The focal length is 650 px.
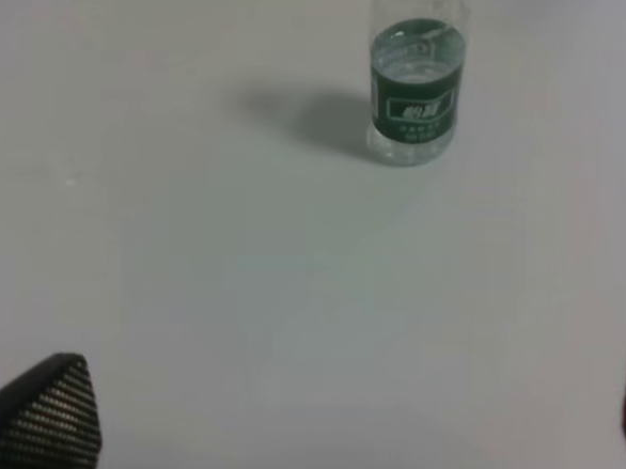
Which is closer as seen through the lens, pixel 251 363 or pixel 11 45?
pixel 251 363

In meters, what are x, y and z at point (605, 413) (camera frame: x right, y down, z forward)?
(0.145, 0.089, 0.328)

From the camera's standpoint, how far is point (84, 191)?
47.9cm

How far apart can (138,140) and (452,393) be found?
307 millimetres

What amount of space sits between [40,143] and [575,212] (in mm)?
398

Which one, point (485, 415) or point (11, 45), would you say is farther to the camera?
point (11, 45)

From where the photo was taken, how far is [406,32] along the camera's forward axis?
14.99 inches

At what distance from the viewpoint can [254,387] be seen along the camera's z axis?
0.363 m

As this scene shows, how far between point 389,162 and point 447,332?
142 millimetres

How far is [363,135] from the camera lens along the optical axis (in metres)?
0.483

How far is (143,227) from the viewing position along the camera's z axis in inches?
17.75

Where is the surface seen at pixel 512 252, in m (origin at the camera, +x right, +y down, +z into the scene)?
(0.121, 0.011, 0.399)

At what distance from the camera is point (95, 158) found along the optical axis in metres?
0.499

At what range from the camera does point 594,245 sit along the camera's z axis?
0.394 meters

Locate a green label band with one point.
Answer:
(418,78)

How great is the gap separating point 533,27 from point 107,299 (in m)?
0.399

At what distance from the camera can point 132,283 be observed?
0.421 m
